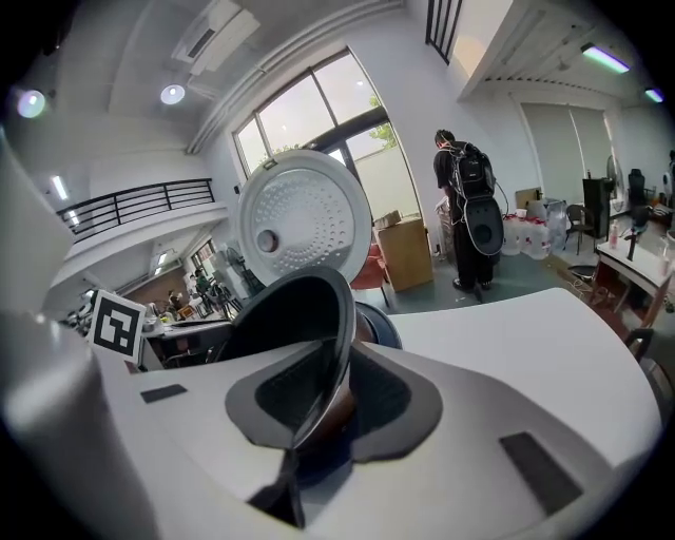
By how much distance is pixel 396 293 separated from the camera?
1892 mm

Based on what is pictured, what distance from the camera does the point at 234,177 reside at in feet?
10.942

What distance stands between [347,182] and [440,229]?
96.81 inches

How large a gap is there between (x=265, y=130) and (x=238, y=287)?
4.185 metres

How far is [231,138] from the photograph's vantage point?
3086 mm

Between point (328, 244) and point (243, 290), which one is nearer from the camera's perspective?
point (328, 244)

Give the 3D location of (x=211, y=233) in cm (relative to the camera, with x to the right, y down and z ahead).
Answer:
(-412.3, -98.3, 437.9)

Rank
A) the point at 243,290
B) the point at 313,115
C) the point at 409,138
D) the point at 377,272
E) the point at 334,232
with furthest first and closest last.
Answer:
the point at 243,290
the point at 313,115
the point at 409,138
the point at 377,272
the point at 334,232

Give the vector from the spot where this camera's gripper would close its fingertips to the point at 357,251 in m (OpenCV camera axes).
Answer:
(0.038, -0.072, 0.144)

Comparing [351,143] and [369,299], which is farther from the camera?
[351,143]

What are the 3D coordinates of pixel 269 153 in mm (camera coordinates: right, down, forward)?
(-1563, -2533, 3074)

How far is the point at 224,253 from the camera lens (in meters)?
3.942

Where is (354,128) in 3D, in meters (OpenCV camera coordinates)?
(0.311, -2.440, 2.354)

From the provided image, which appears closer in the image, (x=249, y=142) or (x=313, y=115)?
(x=313, y=115)

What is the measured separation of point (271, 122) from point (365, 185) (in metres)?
2.686

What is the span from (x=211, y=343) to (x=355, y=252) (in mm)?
247

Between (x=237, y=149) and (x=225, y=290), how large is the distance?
3.604 meters

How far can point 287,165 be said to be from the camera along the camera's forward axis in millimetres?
238

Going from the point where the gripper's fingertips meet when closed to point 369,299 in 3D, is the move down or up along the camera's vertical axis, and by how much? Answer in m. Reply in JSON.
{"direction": "down", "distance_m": 0.407}

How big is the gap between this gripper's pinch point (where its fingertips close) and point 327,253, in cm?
18.1

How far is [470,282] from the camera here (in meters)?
1.341

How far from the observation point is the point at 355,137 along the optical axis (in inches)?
97.29

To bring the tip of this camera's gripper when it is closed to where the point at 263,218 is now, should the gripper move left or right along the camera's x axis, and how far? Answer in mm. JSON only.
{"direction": "left", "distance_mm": 136}

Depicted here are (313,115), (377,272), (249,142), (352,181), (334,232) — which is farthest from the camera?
(249,142)

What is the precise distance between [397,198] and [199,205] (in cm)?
454.8

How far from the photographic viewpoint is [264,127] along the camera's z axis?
2.872 meters

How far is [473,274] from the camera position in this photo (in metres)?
1.302
